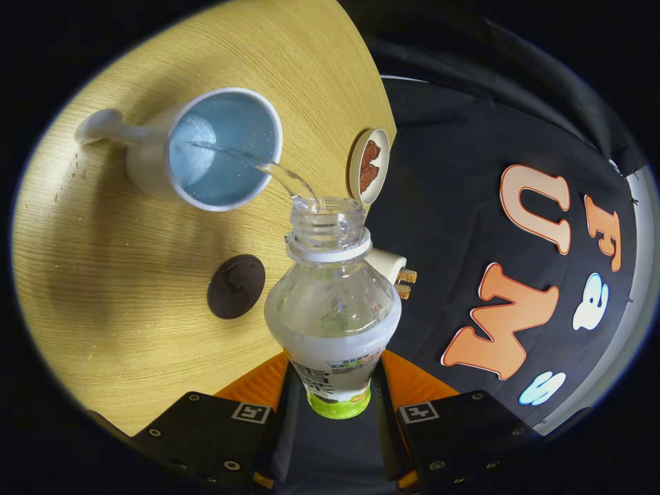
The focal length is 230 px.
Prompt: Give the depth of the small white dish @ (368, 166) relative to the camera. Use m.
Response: About 0.507 m

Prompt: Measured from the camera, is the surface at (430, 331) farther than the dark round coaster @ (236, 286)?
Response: Yes

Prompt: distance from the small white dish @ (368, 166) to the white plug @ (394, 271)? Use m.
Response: About 0.300 m

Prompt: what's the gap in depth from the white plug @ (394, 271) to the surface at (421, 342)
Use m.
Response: About 0.140 m

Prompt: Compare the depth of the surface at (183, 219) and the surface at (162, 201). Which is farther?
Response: The surface at (183, 219)

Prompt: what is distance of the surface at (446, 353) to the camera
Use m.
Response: About 0.490 m

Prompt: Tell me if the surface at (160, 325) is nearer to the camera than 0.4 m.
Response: Yes

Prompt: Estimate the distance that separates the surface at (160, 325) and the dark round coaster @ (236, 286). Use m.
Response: About 0.127 m

